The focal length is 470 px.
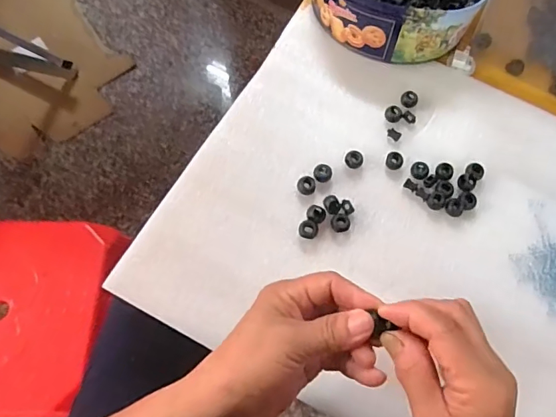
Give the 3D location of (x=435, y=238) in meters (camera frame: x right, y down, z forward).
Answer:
(0.149, 0.028, 0.431)

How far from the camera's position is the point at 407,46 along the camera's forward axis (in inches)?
18.76

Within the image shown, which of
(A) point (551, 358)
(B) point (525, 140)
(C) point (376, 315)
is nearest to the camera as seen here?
(C) point (376, 315)

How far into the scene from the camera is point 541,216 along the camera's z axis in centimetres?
43.6

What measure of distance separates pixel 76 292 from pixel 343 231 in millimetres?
396

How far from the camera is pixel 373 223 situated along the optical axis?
1.429 feet

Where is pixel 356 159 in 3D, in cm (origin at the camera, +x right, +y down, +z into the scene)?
(7.8, -4.8, 45.2)

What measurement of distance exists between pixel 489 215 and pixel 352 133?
0.516ft

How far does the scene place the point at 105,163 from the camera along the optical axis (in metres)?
1.039

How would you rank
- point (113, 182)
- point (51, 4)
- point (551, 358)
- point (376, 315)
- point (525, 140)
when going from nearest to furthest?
point (376, 315), point (551, 358), point (525, 140), point (113, 182), point (51, 4)

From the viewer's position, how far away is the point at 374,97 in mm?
482

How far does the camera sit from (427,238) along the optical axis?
0.431 meters

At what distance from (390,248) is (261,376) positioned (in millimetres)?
191

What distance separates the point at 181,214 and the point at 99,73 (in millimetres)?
825

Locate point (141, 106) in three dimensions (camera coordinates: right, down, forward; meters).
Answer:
(-0.312, -0.236, 1.092)

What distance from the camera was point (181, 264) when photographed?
0.415m

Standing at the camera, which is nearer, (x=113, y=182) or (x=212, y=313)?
(x=212, y=313)

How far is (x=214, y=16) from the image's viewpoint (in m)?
1.180

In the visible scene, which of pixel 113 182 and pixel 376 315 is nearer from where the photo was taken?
pixel 376 315

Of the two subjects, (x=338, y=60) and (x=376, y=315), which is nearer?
(x=376, y=315)

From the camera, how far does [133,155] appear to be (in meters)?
1.056

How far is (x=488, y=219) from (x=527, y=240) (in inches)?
1.57

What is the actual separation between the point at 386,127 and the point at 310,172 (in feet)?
0.315
